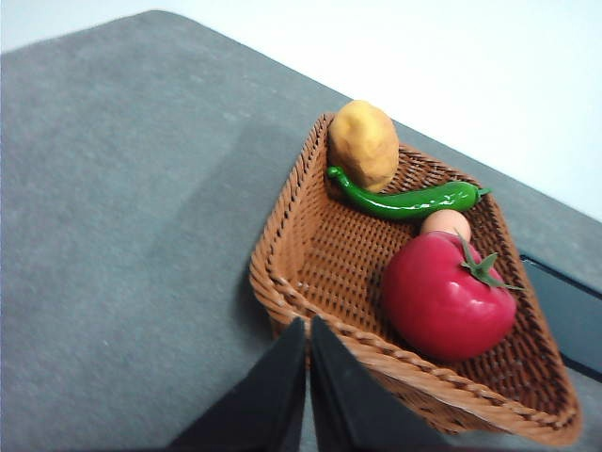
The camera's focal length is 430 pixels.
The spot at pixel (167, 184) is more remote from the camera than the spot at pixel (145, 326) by 101 millimetres.
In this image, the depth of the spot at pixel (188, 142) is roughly 391 millimetres.
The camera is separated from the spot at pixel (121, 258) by 259 millimetres.
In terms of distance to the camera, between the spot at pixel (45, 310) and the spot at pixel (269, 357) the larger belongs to the spot at pixel (45, 310).
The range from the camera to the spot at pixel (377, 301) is 316 millimetres.
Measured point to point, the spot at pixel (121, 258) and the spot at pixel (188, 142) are 163 millimetres apart.
